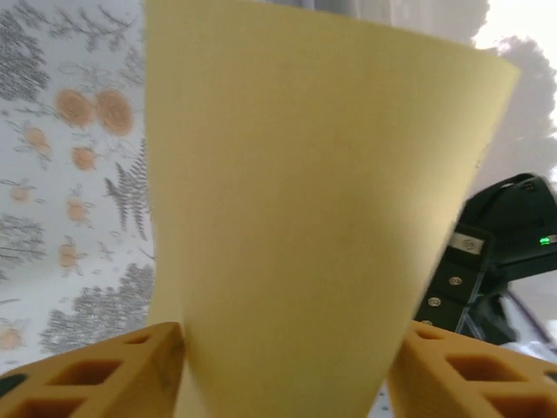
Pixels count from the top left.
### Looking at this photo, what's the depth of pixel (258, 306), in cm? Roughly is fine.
7 cm

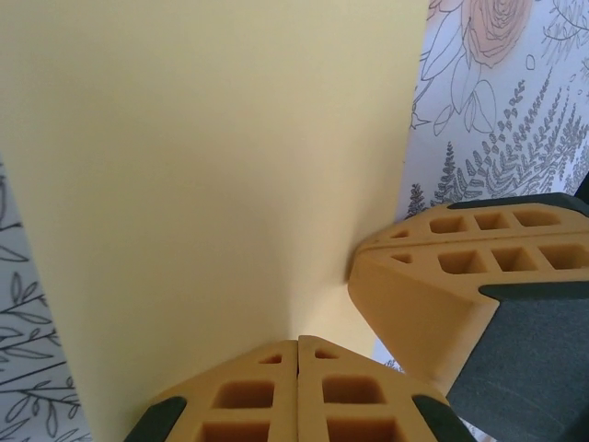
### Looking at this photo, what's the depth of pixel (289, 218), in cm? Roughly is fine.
9 cm

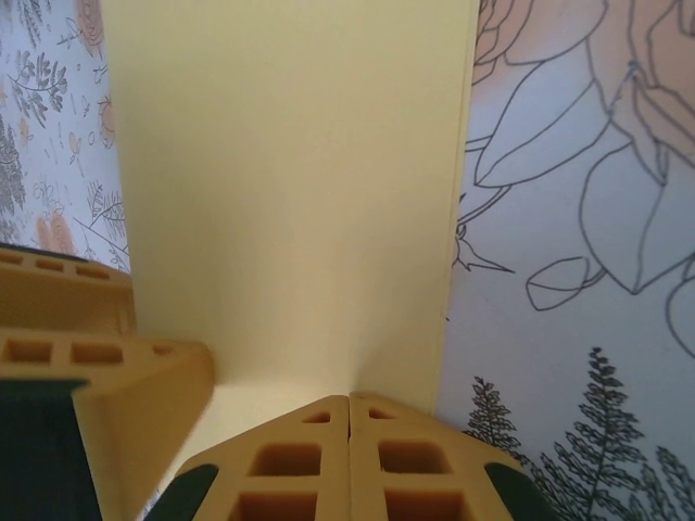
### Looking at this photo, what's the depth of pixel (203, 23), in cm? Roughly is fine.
9 cm

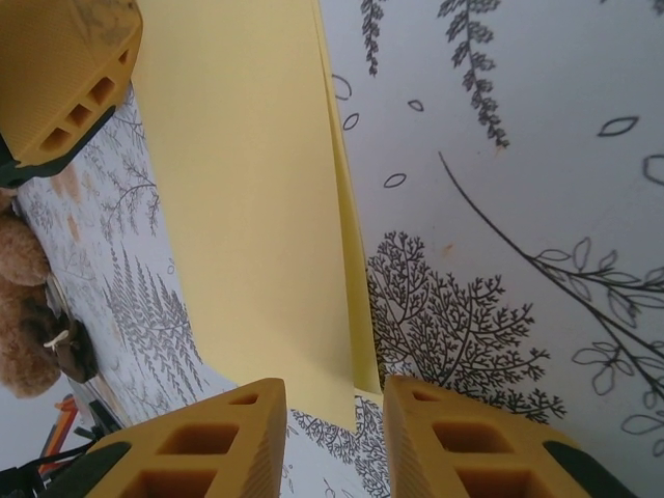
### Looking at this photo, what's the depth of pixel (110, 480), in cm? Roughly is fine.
6 cm

